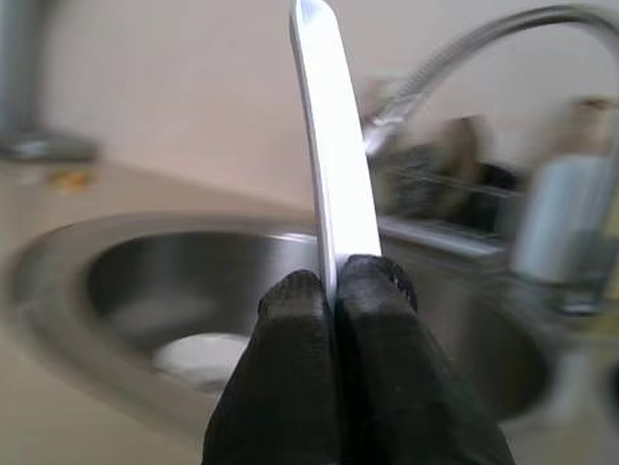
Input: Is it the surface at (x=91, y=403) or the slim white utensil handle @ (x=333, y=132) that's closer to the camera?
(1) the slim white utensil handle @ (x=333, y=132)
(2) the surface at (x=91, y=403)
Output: 1
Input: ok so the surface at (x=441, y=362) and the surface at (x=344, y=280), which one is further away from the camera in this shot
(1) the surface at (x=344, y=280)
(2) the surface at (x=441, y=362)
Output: 1
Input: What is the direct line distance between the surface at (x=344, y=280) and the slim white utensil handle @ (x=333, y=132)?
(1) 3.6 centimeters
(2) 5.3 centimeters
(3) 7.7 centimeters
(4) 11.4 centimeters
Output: 1
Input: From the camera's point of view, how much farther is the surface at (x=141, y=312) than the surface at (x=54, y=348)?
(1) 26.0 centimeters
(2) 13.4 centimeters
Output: 1
